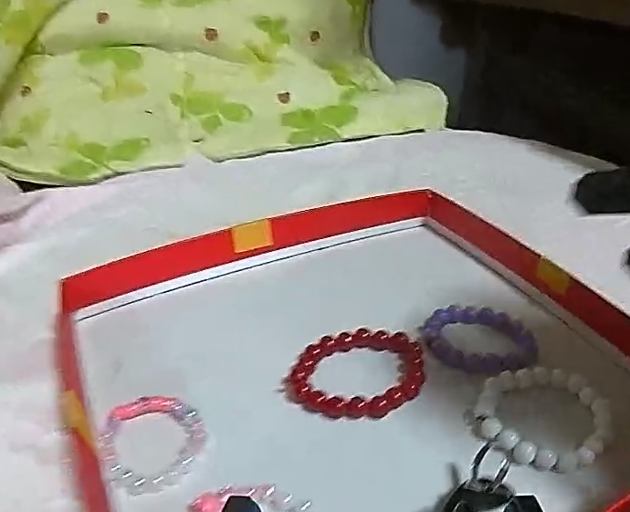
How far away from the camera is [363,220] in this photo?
392 mm

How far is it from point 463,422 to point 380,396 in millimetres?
39

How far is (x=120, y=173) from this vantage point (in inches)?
23.28

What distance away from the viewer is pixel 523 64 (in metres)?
1.083

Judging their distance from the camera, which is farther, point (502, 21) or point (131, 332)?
point (502, 21)

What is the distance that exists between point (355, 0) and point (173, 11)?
11.67 inches

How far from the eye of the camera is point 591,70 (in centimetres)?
95.1

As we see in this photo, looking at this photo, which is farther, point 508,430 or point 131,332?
point 131,332

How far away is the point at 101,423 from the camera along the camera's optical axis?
0.238 metres

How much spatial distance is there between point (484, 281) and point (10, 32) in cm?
71.3

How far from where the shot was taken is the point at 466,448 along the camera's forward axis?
0.218 m

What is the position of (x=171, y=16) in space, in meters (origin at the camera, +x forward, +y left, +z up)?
(0.733, 0.208, 0.347)

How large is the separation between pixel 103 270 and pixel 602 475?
290mm

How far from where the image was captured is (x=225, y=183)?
534 millimetres

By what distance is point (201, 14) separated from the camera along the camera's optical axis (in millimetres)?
747

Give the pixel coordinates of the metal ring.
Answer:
(480,460)

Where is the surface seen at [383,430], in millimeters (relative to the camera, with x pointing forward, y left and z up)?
(229, -29, -74)

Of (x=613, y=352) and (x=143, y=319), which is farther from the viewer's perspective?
(x=143, y=319)

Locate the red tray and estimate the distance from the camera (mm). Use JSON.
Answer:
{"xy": [348, 272], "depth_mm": 348}
